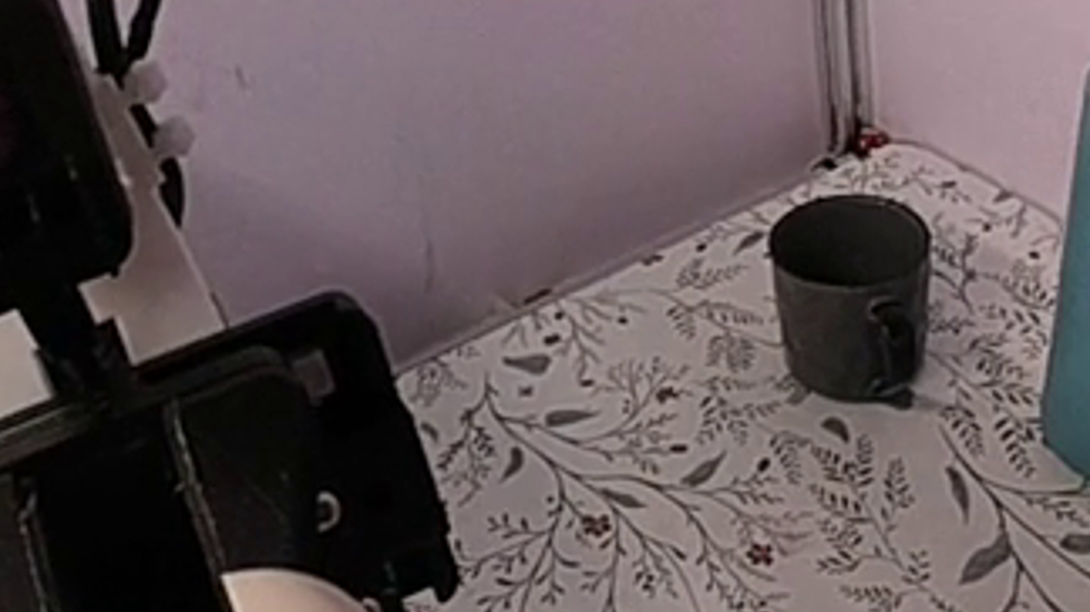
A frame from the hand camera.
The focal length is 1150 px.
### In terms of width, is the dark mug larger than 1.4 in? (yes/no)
Yes

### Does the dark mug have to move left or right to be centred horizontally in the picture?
left

